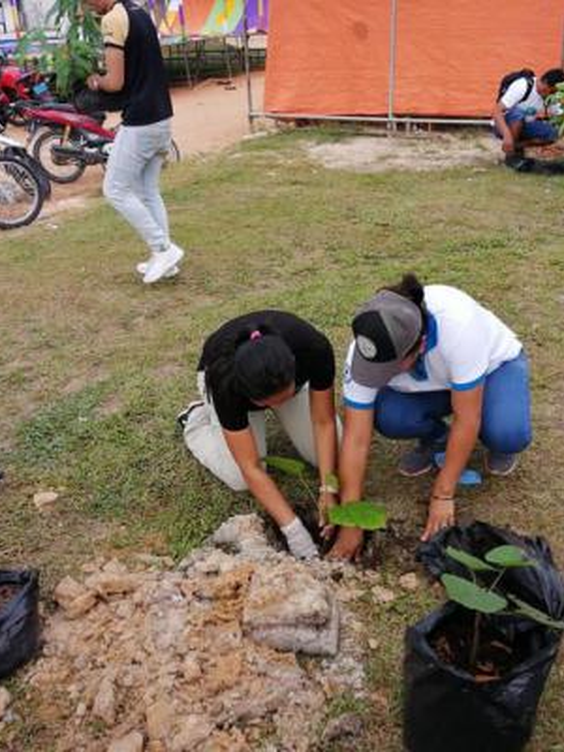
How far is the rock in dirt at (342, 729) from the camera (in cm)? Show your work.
Edge pixels: (323, 732), (362, 722)
Actual size ≈ 9.9 cm
Apparent size = sqrt((362 - 323)^2 + (732 - 722)^2) = 40 px
Focal length ≈ 750 px
Depth = focal length * actual size / apparent size = 750 * 9.9 / 40 = 185.6 cm
